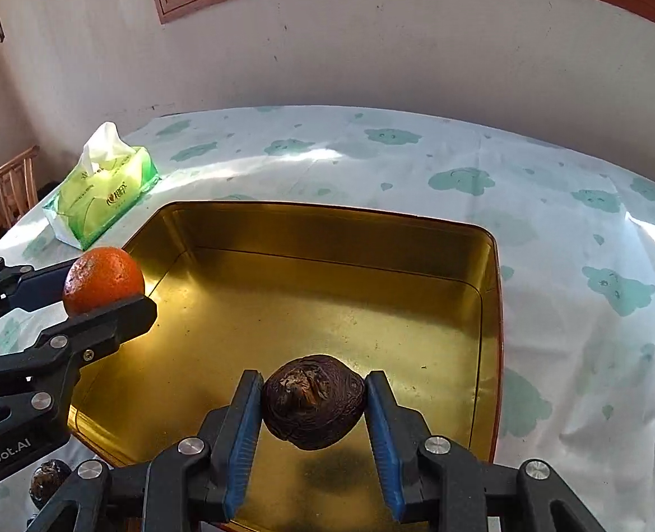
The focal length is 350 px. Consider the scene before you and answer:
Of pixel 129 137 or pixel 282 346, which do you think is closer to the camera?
pixel 282 346

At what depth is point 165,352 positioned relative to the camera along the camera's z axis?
20.5 cm

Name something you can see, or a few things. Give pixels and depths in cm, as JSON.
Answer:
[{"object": "white cloth", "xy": [596, 226], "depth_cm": 24.4}, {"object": "dark brown fruit", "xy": [313, 401], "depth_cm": 10.2}]

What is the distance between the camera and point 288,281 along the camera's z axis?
0.779 ft

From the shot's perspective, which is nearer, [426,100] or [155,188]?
[155,188]

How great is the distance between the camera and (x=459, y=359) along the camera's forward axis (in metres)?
0.179

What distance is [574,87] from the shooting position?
361mm

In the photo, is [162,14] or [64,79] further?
[64,79]

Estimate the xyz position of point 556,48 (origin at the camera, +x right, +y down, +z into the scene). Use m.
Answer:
(0.329, -0.320, 0.339)

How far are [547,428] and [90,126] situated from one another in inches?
67.11

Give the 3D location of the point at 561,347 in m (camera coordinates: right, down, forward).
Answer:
(0.141, 0.046, 0.168)

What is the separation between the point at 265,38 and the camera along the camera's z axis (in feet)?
1.892

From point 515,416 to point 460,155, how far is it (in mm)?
284

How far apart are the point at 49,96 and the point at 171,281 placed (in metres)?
1.878

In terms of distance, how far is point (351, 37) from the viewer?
50.3cm

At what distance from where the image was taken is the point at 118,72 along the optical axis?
2.769 ft

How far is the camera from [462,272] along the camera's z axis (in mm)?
207

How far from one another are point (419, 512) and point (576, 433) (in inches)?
5.38
